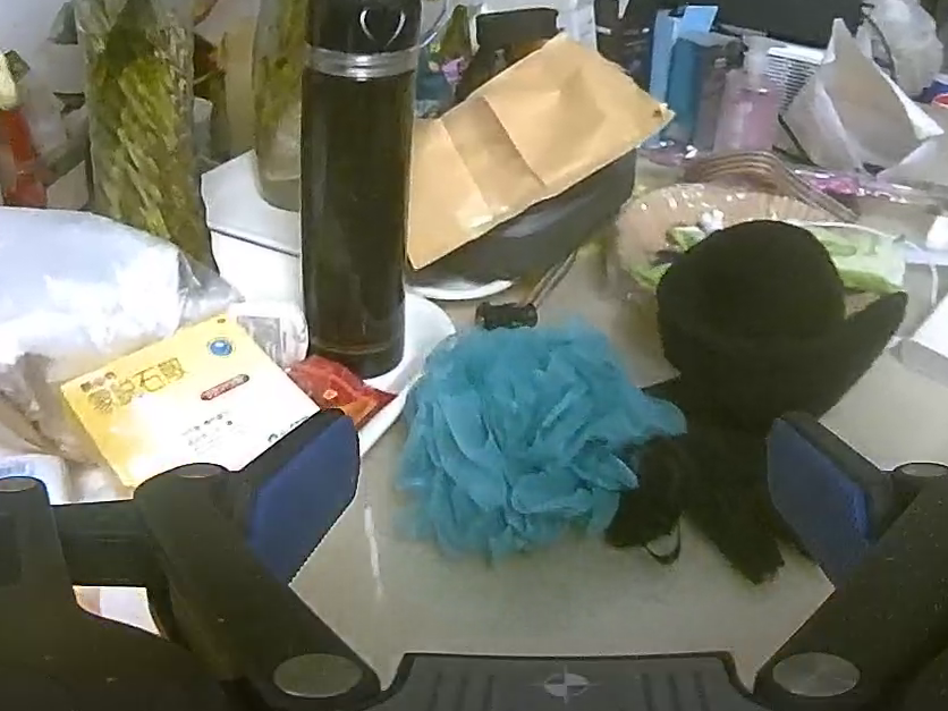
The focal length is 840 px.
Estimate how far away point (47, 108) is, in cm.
69.7
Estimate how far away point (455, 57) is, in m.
0.770
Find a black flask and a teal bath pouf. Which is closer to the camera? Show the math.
Black flask: at (360, 168), depth ≈ 44.3 cm
Teal bath pouf: at (522, 436), depth ≈ 36.0 cm
Depths: 36.0 < 44.3
Answer: teal bath pouf
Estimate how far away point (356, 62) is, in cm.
41.3
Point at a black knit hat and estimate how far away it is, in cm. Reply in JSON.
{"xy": [770, 322], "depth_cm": 47.3}
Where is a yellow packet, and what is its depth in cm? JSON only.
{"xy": [182, 401], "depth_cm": 38.5}
